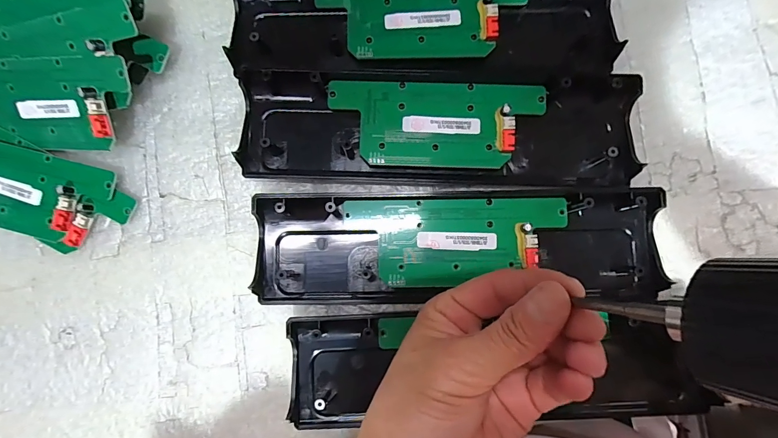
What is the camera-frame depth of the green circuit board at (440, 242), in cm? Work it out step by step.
Edge pixels: (344, 226), (567, 223)
True size across the view ~ 14.0 cm
Size in pixels = sqrt((567 - 344)**2 + (226 - 223)**2) = 223 px
Focal length ~ 370 px
Depth = focal length * true size / size in pixels = 370 * 14.0 / 223 = 23.2 cm
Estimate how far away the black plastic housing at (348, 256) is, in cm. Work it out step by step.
Edge pixels: (255, 254), (657, 246)
True size across the view ~ 25.3 cm
Size in pixels = sqrt((657 - 255)**2 + (254 - 246)**2) = 402 px
Depth = focal length * true size / size in pixels = 370 * 25.3 / 402 = 23.3 cm
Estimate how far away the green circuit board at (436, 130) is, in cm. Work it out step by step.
Edge pixels: (327, 106), (545, 112)
True size across the view ~ 13.9 cm
Size in pixels = sqrt((545 - 327)**2 + (112 - 106)**2) = 218 px
Depth = focal length * true size / size in pixels = 370 * 13.9 / 218 = 23.6 cm
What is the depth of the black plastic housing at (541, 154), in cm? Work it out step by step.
Edge pixels: (242, 125), (630, 130)
True size across the view ~ 25.0 cm
Size in pixels = sqrt((630 - 242)**2 + (130 - 125)**2) = 388 px
Depth = focal length * true size / size in pixels = 370 * 25.0 / 388 = 23.8 cm
